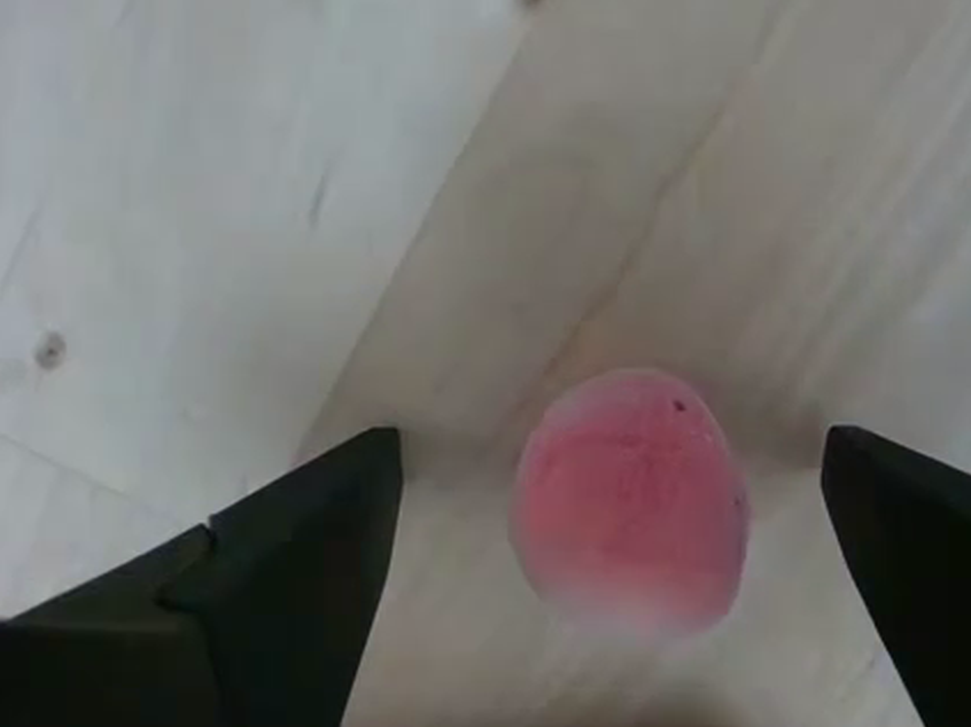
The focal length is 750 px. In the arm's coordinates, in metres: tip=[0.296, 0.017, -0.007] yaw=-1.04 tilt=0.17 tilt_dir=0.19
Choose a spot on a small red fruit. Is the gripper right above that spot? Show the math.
Small red fruit: pixel (630, 498)
Where the gripper would land: (618, 466)
Gap right in the picture ~ -0.002 m
Gap up in the picture ~ 0.003 m
Picture right, in the arm's axes = (cos(yaw), sin(yaw)) = (cos(-1.04), sin(-1.04)) = (0.506, -0.862)
Picture up, in the arm's axes = (-sin(yaw), cos(yaw)) = (0.862, 0.506)
Move = gap right * picture right + gap up * picture up = -0.002 * (0.506, -0.862) + 0.003 * (0.862, 0.506) = (0.002, 0.003) m
Target = tip + move = (0.296, 0.017) + (0.002, 0.003) = (0.298, 0.020) m
Length of the move = sqrt(0.002**2 + 0.003**2) = 0.004 m
Lined up (within 0.02 m)? 0.004 < 0.02, so yes
